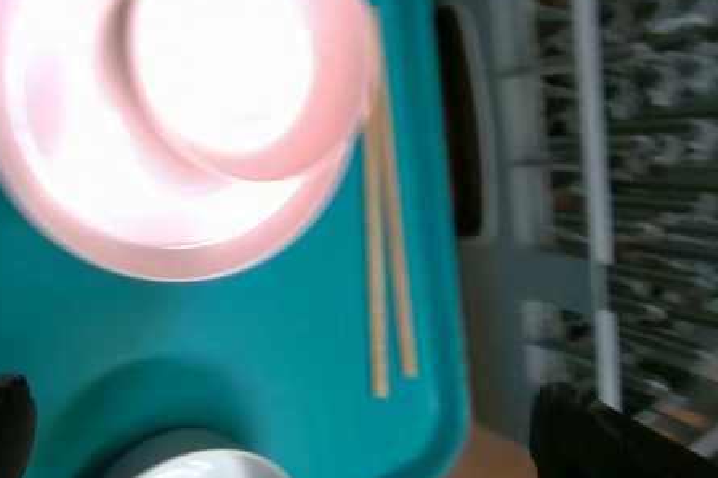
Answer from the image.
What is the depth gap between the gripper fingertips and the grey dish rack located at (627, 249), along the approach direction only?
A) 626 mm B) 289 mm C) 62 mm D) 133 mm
B)

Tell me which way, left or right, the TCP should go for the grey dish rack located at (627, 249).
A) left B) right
B)

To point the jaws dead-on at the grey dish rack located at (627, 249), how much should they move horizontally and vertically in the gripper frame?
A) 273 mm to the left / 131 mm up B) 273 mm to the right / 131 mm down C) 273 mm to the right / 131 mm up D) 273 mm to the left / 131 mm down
B)

